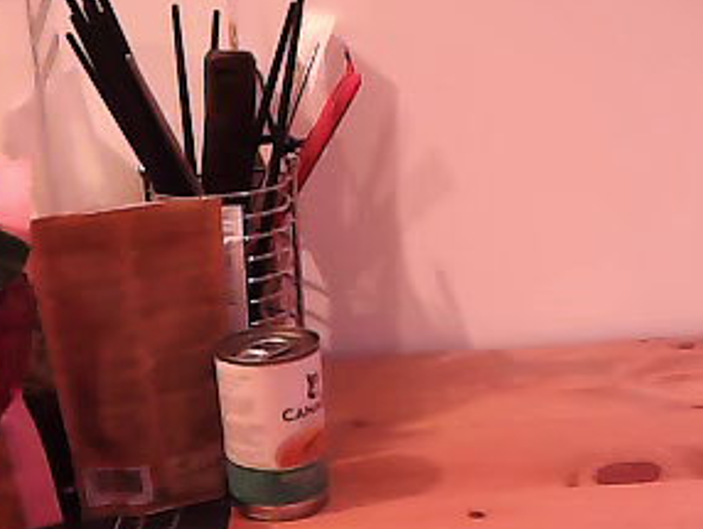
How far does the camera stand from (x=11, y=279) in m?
0.43

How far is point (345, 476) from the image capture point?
56.2 centimetres

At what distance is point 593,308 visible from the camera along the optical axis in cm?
79.0

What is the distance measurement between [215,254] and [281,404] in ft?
0.28

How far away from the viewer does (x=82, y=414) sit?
0.55 metres

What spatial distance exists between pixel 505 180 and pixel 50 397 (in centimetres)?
35.5

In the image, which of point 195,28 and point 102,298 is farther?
point 195,28

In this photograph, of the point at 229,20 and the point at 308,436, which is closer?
the point at 308,436

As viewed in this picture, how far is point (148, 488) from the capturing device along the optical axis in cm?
55.4

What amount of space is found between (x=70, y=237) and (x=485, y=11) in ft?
1.09

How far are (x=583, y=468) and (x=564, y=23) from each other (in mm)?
323

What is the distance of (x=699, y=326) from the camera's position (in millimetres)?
791

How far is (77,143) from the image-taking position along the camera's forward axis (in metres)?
0.58

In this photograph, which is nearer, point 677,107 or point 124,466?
point 124,466

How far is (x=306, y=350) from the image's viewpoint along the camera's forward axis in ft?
1.76

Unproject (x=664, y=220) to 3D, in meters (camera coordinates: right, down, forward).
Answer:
(0.211, -0.028, 0.771)

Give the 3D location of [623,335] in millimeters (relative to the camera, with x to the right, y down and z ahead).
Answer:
(192, 51, 795)
